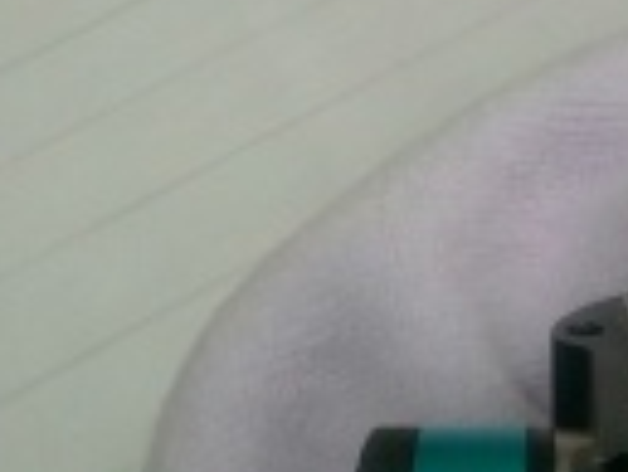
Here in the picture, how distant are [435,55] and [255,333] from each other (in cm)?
5.7

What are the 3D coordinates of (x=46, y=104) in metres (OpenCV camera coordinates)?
(-0.038, -0.019, 0.173)

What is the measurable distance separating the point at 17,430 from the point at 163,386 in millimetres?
23

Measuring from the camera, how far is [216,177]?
15.5 centimetres

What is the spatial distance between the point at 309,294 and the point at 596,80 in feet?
0.135

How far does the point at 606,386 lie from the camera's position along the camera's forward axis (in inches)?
3.43

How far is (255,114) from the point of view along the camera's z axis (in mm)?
159

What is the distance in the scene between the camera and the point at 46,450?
139 millimetres

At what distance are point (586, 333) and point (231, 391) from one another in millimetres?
41

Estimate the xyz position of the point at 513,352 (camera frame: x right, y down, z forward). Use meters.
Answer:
(0.022, 0.013, 0.118)

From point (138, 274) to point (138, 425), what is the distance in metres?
0.023

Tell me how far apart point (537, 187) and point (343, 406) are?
0.033 m

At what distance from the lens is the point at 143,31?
0.176 metres

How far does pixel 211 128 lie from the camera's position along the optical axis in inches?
6.32

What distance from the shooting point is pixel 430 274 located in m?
0.118

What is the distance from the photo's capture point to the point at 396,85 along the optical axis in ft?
0.507

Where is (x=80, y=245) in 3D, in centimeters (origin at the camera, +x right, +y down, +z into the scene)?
(-3.1, 0.2, 15.5)

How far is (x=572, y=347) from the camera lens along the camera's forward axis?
0.311ft
